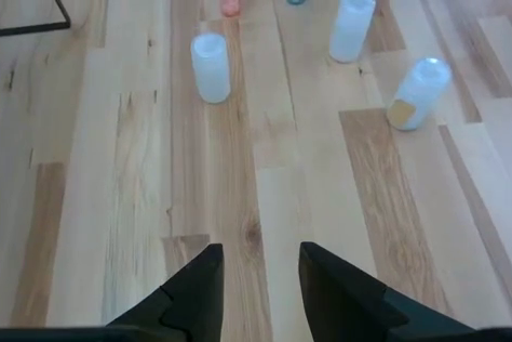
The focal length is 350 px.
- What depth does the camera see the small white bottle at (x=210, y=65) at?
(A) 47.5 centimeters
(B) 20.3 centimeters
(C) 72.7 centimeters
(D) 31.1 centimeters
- D
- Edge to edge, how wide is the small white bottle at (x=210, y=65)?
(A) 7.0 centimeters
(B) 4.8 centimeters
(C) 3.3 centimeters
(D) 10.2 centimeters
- C
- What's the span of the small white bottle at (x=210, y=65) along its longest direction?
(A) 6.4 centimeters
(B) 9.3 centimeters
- A
